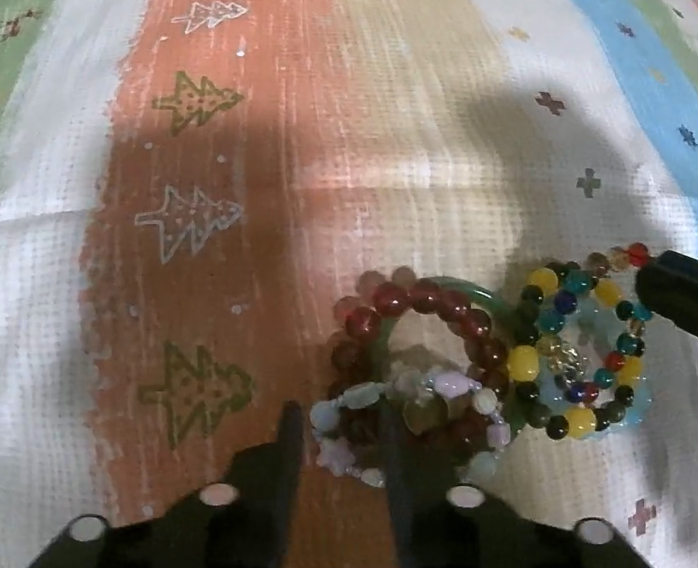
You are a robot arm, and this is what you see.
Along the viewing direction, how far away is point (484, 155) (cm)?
about 19.3 centimeters

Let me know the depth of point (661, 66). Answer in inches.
about 10.5 inches

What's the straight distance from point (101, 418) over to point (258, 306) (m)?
about 0.072 meters

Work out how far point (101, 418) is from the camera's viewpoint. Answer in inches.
about 5.2 inches

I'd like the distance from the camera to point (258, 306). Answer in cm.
about 15.5 centimeters

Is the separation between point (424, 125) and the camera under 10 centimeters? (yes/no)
no

